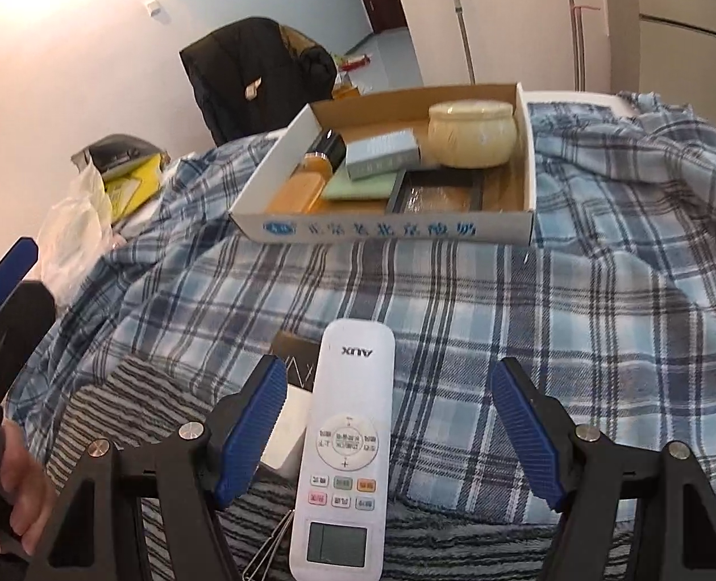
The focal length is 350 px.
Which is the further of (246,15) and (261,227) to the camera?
(246,15)

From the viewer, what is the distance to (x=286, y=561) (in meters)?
0.124

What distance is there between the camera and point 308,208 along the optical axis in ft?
0.949

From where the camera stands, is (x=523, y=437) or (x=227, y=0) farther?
(x=227, y=0)

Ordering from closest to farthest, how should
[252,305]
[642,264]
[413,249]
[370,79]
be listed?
[642,264] → [413,249] → [252,305] → [370,79]

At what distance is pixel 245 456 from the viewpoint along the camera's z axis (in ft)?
0.263

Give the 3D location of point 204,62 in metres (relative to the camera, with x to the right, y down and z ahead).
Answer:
(-0.679, -0.949, 1.147)

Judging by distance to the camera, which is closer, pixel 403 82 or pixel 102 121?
pixel 102 121

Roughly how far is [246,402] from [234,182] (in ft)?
1.127

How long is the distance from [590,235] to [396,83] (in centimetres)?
251.6

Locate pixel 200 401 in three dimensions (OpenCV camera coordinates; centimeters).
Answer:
(-11.2, 7.9, 22.1)

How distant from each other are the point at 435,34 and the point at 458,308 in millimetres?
1604

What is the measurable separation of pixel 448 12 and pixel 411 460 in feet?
5.470

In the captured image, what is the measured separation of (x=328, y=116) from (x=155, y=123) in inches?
67.00

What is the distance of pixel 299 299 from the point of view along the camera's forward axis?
25.8 cm

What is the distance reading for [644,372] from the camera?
0.137 metres

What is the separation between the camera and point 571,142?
252 mm

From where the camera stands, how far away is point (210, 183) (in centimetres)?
39.7

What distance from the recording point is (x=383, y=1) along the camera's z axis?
3075 millimetres

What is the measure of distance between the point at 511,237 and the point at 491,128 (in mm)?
87

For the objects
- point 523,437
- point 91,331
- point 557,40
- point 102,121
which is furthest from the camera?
point 102,121

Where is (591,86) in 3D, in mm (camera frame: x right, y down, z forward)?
(1057, -931, 1129)

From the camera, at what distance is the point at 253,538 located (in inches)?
5.15
